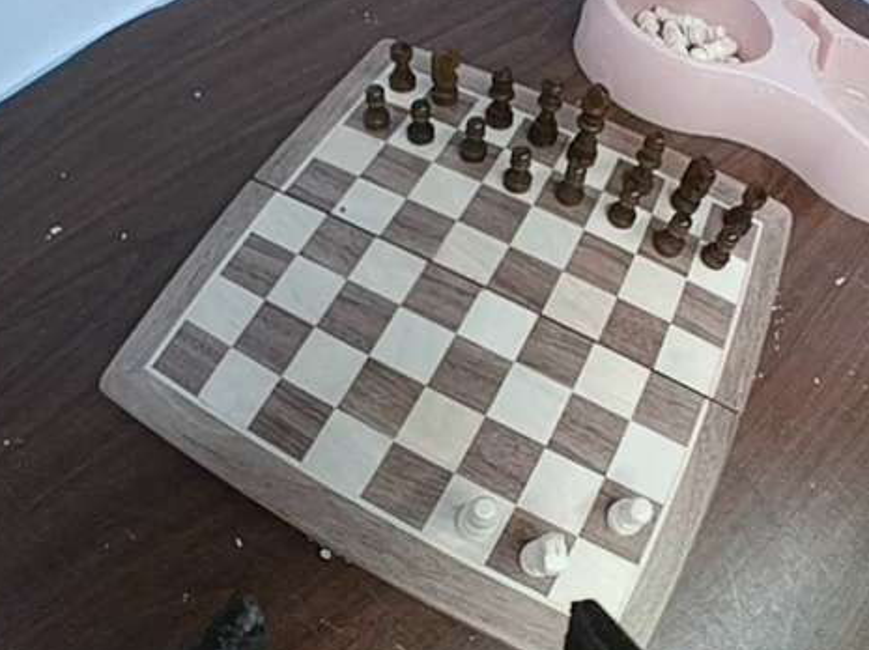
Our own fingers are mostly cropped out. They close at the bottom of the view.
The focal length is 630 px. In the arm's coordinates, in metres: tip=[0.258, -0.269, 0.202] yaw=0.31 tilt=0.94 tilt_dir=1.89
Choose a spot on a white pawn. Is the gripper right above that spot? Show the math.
White pawn: pixel (544, 557)
Spot straight below the gripper: (423, 630)
Offset right in the image ≈ 0.046 m
Offset up in the image ≈ 0.026 m
Image right, in the arm's axes = (cos(yaw), sin(yaw)) = (cos(0.31), sin(0.31)) = (0.952, 0.305)
Image up, in the arm's axes = (-sin(yaw), cos(yaw)) = (-0.305, 0.952)
Move = offset right × image right + offset up × image up = 0.046 × (0.952, 0.305) + 0.026 × (-0.305, 0.952) = (0.036, 0.039) m
New position = tip + move = (0.258, -0.269) + (0.036, 0.039) = (0.294, -0.230) m
Distance to move = √(0.036² + 0.039²) = 0.053 m
Lined up (within 0.02 m)? 0.053 ≥ 0.02, so no
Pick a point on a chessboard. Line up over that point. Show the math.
Chessboard: pixel (398, 342)
Spot straight below the gripper: (423, 630)
Offset right in the image ≈ -0.010 m
Offset up in the image ≈ 0.131 m
Image right, in the arm's axes = (cos(yaw), sin(yaw)) = (cos(0.31), sin(0.31)) = (0.952, 0.305)
Image up, in the arm's axes = (-sin(yaw), cos(yaw)) = (-0.305, 0.952)
Move = offset right × image right + offset up × image up = -0.010 × (0.952, 0.305) + 0.131 × (-0.305, 0.952) = (-0.049, 0.122) m
New position = tip + move = (0.258, -0.269) + (-0.049, 0.122) = (0.209, -0.147) m
Distance to move = √((-0.049)² + 0.122²) = 0.131 m
Lined up already (within 0.02 m)? 0.131 ≥ 0.02, so no
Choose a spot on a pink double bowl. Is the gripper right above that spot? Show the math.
Pink double bowl: pixel (817, 96)
Spot straight below the gripper: (423, 630)
Offset right in the image ≈ 0.264 m
Offset up in the image ≈ 0.289 m
Image right, in the arm's axes = (cos(yaw), sin(yaw)) = (cos(0.31), sin(0.31)) = (0.952, 0.305)
Image up, in the arm's axes = (-sin(yaw), cos(yaw)) = (-0.305, 0.952)
Move = offset right × image right + offset up × image up = 0.264 × (0.952, 0.305) + 0.289 × (-0.305, 0.952) = (0.163, 0.356) m
New position = tip + move = (0.258, -0.269) + (0.163, 0.356) = (0.421, 0.087) m
Distance to move = √(0.163² + 0.356²) = 0.392 m
Lined up (within 0.02 m)? 0.392 ≥ 0.02, so no
